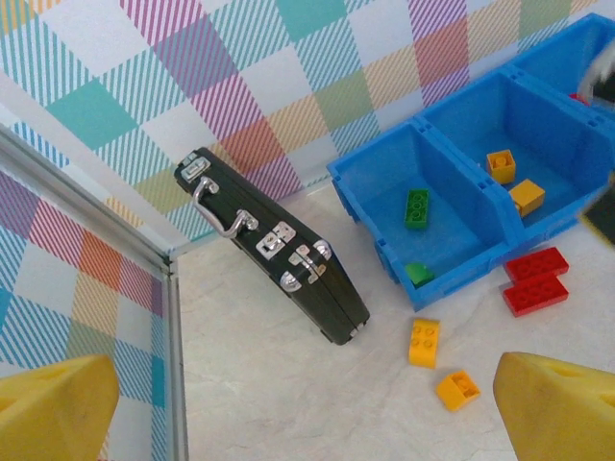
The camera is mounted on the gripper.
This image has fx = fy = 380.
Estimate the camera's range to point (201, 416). The camera is 55.3 cm from point (201, 416).
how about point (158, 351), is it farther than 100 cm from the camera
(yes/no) No.
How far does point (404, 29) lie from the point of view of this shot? I'd estimate 57.0 cm.
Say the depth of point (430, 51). Looks like 60.7 cm.
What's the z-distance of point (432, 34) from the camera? Depth: 58.7 cm.
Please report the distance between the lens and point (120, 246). Depth: 70.5 cm.
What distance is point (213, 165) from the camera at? Around 51.2 cm.
